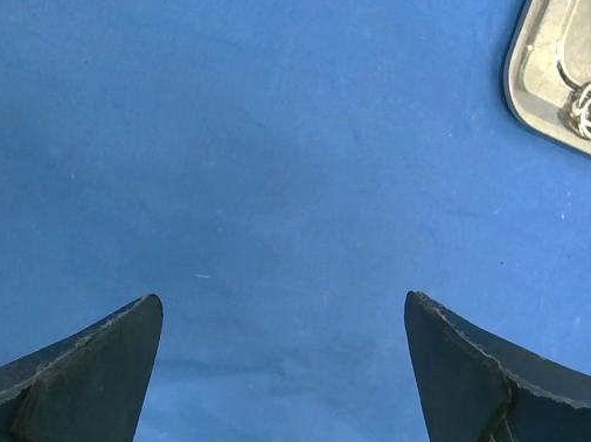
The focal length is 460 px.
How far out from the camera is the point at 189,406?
0.856ft

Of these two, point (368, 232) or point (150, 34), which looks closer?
point (150, 34)

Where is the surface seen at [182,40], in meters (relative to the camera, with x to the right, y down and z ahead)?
(-0.054, -0.086, 0.218)

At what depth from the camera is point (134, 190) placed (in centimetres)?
22.8

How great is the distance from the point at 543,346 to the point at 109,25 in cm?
33.9

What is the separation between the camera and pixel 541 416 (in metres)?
0.06

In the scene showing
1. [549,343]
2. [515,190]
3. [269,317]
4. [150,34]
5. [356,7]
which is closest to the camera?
[150,34]

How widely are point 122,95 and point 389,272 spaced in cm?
17.6

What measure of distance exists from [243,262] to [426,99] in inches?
5.42

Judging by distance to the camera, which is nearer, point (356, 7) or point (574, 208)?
point (356, 7)

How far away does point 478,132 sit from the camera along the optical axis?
0.879ft

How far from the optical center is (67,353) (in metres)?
0.10

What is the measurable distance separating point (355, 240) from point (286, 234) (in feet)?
0.14

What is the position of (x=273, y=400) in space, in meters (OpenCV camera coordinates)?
(-0.013, 0.109, 0.274)

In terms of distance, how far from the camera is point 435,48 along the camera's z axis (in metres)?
0.25

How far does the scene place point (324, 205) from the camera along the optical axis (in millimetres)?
255

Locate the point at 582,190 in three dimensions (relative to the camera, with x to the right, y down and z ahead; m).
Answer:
(0.192, -0.020, 0.297)

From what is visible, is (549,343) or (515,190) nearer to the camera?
(515,190)

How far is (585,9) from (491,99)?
82 millimetres

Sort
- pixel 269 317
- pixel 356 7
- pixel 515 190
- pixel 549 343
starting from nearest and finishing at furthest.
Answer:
1. pixel 356 7
2. pixel 269 317
3. pixel 515 190
4. pixel 549 343

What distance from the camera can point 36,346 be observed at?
0.23m

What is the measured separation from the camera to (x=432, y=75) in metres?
0.25

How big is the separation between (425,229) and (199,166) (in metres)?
0.14
